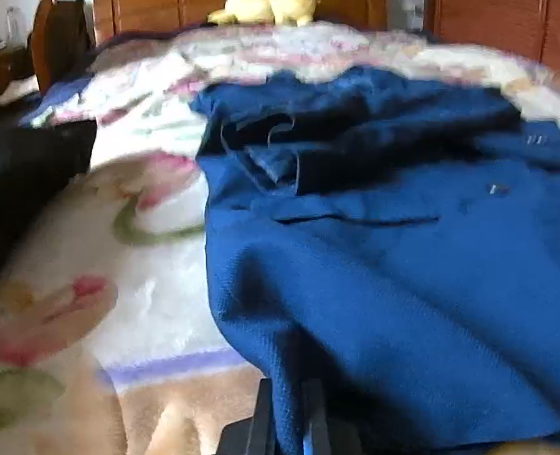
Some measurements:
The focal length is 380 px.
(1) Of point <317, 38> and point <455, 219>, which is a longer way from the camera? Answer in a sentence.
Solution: From the camera's viewpoint, the farther of point <317, 38> and point <455, 219> is point <317, 38>.
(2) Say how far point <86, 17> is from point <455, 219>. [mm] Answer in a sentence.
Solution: Going straight from point <86, 17> to point <455, 219> covers 1939 mm.
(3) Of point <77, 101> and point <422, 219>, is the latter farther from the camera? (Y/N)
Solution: N
